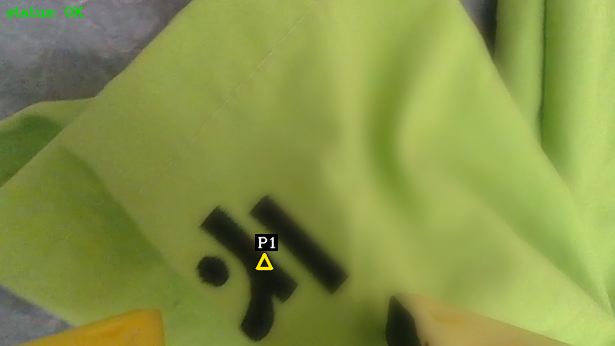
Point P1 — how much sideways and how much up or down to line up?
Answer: Left 0.2 cm, up 0.5 cm.
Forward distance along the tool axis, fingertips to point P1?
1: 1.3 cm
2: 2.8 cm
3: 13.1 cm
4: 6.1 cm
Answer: 1
